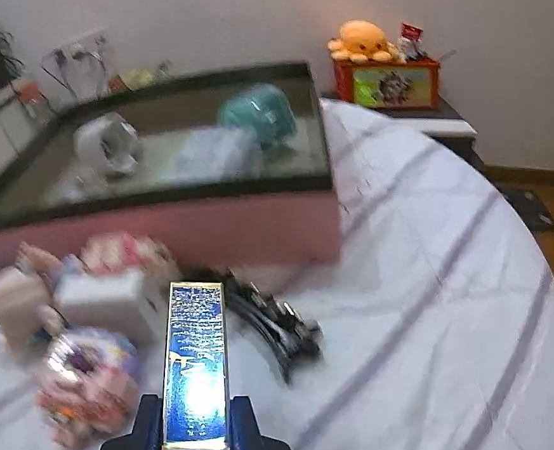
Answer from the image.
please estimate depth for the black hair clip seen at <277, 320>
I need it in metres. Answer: 0.18 m.
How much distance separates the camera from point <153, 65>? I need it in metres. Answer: 1.26 m.
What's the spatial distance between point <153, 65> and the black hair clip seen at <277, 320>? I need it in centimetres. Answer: 131 cm.
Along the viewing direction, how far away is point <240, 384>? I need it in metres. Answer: 0.17 m.
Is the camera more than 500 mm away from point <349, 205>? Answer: Nope.
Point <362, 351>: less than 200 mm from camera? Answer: Yep.
